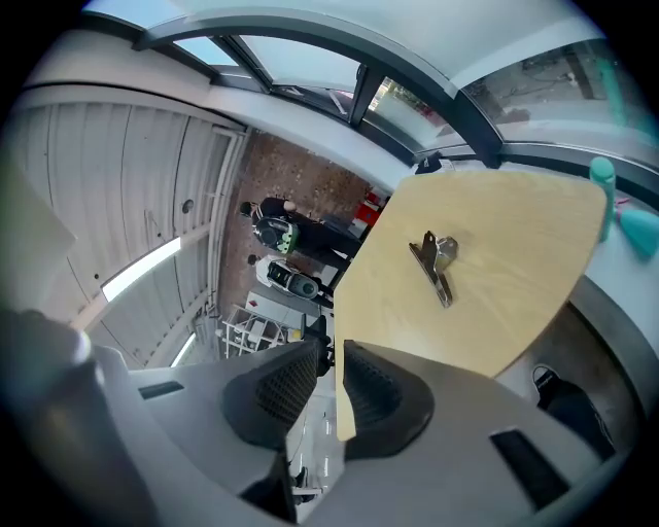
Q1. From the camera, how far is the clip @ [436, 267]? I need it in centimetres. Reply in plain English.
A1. By my estimate, the clip @ [436, 267] is 25 cm from the camera.

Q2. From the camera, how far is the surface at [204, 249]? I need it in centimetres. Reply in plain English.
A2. By my estimate, the surface at [204, 249] is 294 cm from the camera.

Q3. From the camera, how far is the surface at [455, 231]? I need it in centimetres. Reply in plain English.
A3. By my estimate, the surface at [455, 231] is 25 cm from the camera.

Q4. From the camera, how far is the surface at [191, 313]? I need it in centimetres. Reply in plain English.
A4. By my estimate, the surface at [191, 313] is 297 cm from the camera.

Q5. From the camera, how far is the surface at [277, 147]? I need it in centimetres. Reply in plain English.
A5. By my estimate, the surface at [277, 147] is 218 cm from the camera.

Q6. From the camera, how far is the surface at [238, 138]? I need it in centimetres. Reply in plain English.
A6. By my estimate, the surface at [238, 138] is 177 cm from the camera.

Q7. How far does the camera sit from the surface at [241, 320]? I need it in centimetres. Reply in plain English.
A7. The camera is separated from the surface at [241, 320] by 400 cm.

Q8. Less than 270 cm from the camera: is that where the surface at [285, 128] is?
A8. Yes.

